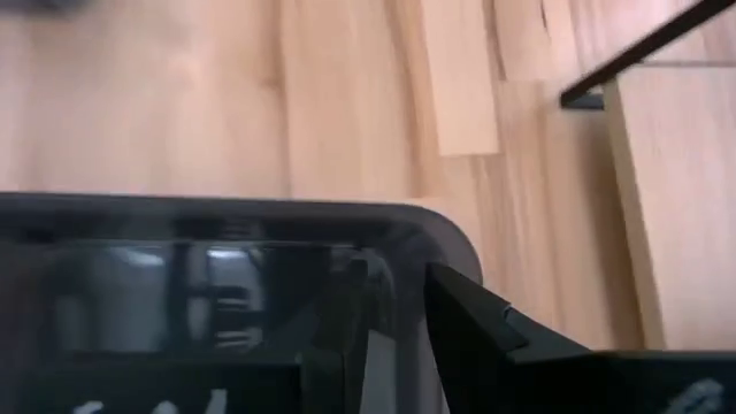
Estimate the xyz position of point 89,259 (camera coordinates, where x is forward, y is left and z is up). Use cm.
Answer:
(18.9, 14.2, -2.6)

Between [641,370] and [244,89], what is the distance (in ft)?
0.747

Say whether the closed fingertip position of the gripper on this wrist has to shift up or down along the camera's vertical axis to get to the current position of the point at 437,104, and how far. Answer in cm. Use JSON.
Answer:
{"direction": "up", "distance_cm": 8.6}

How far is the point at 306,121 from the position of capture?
0.737 ft

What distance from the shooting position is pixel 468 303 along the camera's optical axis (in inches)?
3.02

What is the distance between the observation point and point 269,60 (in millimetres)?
226

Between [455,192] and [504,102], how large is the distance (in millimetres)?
72

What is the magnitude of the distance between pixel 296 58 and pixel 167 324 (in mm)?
168

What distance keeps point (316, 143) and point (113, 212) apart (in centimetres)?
12.4

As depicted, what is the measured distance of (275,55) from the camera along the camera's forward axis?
0.746 ft

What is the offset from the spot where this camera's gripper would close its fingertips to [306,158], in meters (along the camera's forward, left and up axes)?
(0.112, 0.046, 0.048)

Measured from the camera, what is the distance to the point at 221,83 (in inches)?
8.64

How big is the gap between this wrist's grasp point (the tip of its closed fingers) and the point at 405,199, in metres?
0.121

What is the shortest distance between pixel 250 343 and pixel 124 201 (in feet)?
0.366

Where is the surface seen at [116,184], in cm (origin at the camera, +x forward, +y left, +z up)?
(20.0, 13.6, 1.3)

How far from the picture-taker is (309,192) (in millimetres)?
218

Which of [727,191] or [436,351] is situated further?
[727,191]

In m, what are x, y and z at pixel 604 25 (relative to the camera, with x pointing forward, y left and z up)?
(0.272, -0.174, 0.134)

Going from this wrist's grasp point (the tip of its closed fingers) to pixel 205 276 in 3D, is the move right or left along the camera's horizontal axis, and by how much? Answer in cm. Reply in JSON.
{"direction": "left", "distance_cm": 9.6}

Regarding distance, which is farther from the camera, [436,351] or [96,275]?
[96,275]

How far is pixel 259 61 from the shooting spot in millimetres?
225

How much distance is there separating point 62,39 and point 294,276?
0.187 m

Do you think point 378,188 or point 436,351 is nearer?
point 436,351

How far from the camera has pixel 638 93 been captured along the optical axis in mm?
212

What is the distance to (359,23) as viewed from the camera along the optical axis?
0.240 metres
